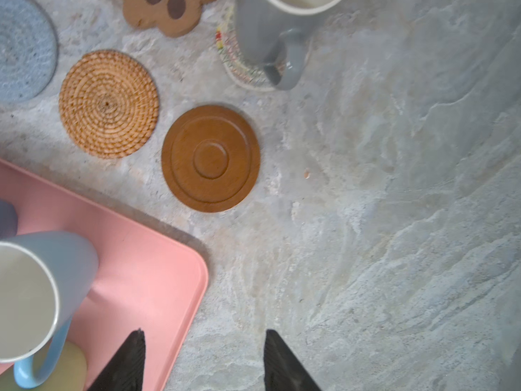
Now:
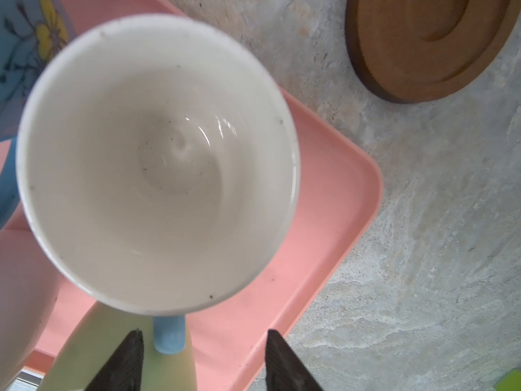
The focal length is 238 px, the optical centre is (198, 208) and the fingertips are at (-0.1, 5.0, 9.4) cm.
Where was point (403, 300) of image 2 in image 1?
[261, 345]
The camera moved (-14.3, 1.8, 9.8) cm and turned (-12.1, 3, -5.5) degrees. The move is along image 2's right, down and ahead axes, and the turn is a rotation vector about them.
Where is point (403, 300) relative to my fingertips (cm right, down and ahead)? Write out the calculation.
Same point in image 1: (261, 345)
Lens distortion: small
Corrected for the turn = (261, 345) rotated by (12.1, -3, 5.5) degrees = (233, 288)
Disparity in x = 233 - 403 = -170 px
Pixels from centre = 233 - 198 = 35 px
Depth = (focal length * move right - pixels from centre * move ahead) / disparity = (238 * (-14.3) - 35 * 9.8) / (-170) = (-3403.4 - 343) / (-170) = -3746.4 / (-170) = 22.0 cm
Right of the camera ≈ 18.9 cm
Down from the camera ≈ 7.9 cm
Offset = (right, down, depth) - fingertips = (18.9, 7.9, 22.0) - (-0.1, 5.0, 9.4) = (19.0, 2.9, 12.6) cm
Between the fingers? no
